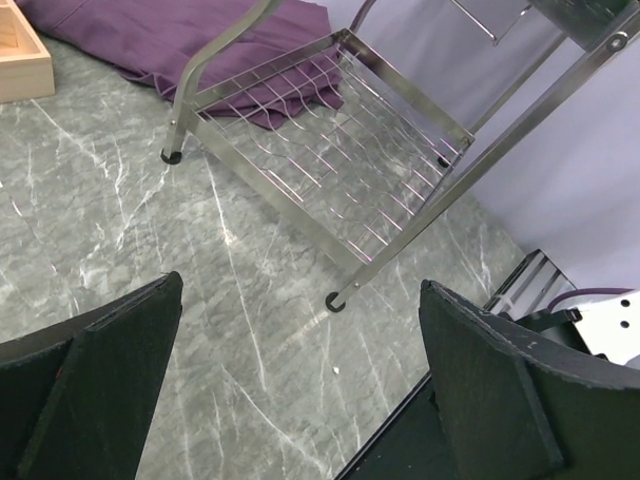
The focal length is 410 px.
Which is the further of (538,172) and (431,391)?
(538,172)

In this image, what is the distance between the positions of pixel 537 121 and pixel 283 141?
38.3 centimetres

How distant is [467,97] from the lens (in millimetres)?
686

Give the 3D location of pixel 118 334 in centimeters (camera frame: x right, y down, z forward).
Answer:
(-5.1, 2.4, 10.3)

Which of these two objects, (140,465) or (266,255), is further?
(266,255)

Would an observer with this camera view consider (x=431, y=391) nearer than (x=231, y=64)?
Yes

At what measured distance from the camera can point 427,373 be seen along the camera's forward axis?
49.3cm

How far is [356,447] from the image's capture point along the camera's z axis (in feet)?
1.337

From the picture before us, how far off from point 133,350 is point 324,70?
0.615 metres

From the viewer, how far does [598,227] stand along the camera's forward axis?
64.0 cm

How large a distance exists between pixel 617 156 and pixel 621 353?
338 millimetres

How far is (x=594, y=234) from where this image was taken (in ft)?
2.131

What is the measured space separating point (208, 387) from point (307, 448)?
110 mm

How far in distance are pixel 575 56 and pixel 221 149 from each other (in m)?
0.495

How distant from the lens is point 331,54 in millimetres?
671

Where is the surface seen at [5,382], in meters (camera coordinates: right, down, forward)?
(-0.052, 0.023, 0.067)

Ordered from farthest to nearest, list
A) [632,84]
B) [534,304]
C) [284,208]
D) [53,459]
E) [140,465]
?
[534,304], [632,84], [284,208], [140,465], [53,459]

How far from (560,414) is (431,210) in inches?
10.79

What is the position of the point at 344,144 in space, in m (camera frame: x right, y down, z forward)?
(0.037, -0.148, 0.636)

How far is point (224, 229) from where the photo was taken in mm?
469

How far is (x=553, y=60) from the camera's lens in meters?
0.577

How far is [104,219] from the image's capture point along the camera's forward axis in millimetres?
415

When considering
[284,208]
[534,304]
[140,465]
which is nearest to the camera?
[140,465]
